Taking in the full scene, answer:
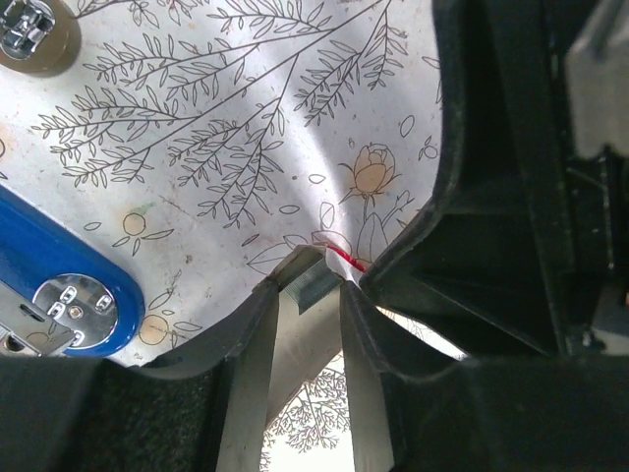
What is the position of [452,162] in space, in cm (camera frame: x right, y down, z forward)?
(2.3, -1.3, 6.3)

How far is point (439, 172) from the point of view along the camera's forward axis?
0.069 metres

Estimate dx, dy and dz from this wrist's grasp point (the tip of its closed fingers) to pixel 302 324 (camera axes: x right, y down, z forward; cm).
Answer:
(-0.2, 1.6, 0.8)

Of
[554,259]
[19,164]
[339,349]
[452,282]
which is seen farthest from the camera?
[339,349]

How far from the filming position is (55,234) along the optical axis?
0.433 ft

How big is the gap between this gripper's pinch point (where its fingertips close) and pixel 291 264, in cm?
1.2

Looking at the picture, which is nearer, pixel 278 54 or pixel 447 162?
pixel 447 162

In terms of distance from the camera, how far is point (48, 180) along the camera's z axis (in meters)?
0.132

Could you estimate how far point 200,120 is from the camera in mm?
135

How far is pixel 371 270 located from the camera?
0.434 feet

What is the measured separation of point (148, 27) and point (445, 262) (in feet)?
0.399

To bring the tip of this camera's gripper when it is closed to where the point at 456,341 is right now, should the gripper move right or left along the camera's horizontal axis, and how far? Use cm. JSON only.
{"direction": "right", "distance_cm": 4.7}

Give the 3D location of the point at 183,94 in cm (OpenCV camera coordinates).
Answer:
(-4.7, -5.1, 13.2)

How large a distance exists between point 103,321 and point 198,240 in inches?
1.72

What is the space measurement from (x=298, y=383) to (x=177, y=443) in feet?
0.387

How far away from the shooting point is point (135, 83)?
130 millimetres

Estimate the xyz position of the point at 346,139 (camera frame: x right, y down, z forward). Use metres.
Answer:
(0.011, -0.038, 0.143)

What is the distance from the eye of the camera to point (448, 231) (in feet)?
0.304

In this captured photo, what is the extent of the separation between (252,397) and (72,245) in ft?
0.306

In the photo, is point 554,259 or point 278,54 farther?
point 278,54

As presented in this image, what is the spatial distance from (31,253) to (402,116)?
0.140 metres

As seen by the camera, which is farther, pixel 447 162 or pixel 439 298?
pixel 439 298

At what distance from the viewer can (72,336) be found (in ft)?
0.373

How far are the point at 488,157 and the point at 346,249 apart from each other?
0.093m

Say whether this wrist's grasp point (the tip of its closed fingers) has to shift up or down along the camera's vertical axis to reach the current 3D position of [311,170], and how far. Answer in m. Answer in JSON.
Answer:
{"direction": "up", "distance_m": 0.045}

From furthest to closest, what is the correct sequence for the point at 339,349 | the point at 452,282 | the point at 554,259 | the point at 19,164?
the point at 339,349
the point at 19,164
the point at 452,282
the point at 554,259

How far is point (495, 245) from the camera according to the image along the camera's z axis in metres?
0.087
